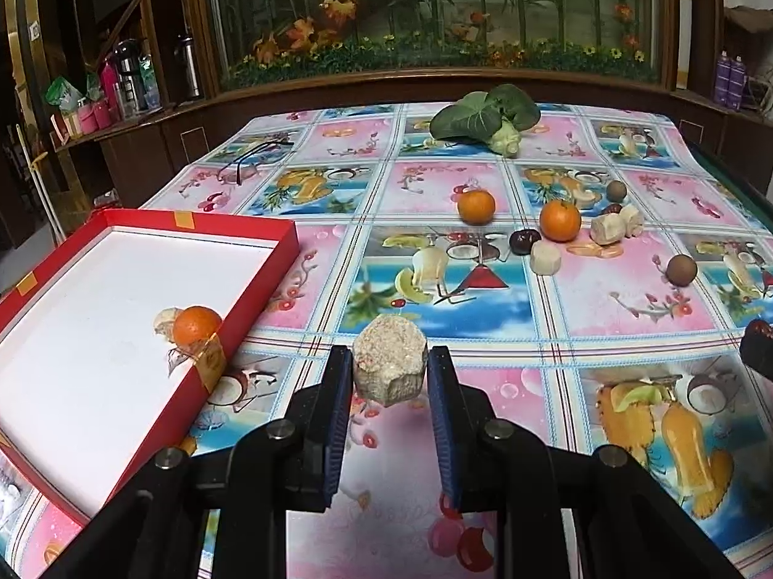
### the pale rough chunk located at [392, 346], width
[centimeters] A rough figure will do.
Around 2 centimeters.

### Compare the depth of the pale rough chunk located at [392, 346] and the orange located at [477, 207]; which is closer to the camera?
The pale rough chunk.

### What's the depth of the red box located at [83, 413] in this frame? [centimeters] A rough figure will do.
Around 17 centimeters.

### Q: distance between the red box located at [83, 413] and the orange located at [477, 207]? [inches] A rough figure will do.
Around 13 inches.

